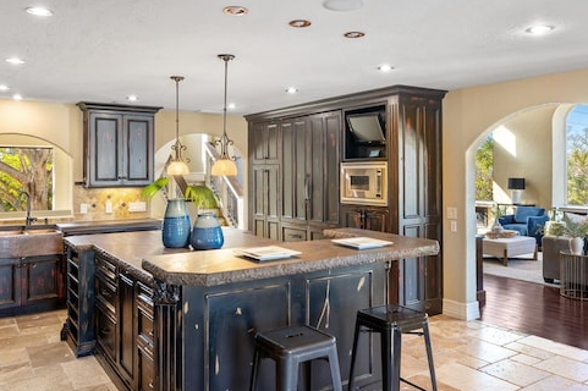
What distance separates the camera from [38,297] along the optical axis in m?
5.67

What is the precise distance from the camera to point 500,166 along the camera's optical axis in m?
11.9

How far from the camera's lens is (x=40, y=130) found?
6.24 metres

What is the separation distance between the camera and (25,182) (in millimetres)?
6250

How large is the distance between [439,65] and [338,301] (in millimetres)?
2110

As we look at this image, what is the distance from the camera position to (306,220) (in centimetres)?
649

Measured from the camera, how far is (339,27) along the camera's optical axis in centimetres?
300

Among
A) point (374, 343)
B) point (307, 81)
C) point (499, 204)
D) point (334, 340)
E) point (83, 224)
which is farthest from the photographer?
point (499, 204)

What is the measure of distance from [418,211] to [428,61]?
184cm

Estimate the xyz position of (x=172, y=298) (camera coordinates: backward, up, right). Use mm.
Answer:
(-2592, -511, -599)

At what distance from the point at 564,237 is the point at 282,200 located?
12.3 ft

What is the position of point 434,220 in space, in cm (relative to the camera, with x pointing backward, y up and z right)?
(-541, -26, 149)

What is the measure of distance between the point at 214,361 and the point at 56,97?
4.30 meters

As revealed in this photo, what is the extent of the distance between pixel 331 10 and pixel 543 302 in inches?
188

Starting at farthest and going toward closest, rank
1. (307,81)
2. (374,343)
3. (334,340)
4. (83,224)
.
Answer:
(83,224) → (307,81) → (374,343) → (334,340)

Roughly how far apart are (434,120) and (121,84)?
319 cm

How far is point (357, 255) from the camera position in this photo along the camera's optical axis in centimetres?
285

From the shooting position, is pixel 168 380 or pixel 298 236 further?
pixel 298 236

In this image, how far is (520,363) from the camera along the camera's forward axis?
4.05 m

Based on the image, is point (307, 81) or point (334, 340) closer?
point (334, 340)

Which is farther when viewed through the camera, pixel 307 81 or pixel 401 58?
pixel 307 81

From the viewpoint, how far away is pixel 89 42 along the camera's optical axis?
3.37 metres

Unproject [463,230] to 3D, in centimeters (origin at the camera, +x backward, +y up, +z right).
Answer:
(-523, -36, 174)
